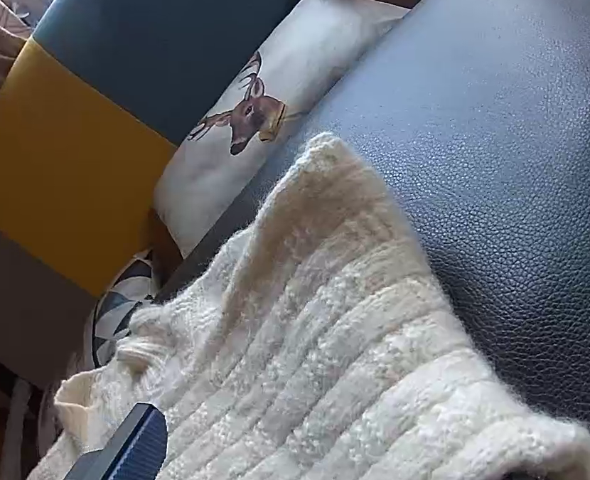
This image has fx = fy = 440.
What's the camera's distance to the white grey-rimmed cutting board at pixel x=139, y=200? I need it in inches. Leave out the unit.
not in frame

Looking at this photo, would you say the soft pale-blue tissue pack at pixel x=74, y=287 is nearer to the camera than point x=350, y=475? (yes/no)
no soft pale-blue tissue pack in this image

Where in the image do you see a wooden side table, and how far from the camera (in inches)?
wooden side table not visible

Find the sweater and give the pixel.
x=317, y=393

